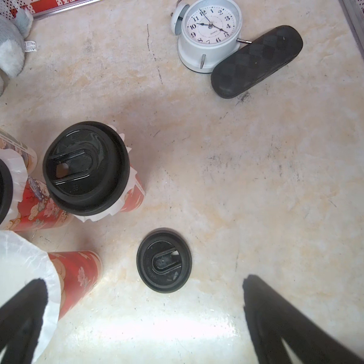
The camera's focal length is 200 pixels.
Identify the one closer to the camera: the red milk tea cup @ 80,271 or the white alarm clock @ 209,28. red milk tea cup
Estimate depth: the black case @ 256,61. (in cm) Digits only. 37.8
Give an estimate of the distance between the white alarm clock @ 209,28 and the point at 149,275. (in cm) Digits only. 41.1
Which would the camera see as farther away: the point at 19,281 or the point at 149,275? point at 149,275
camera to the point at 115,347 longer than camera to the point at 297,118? no
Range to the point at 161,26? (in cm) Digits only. 43.8
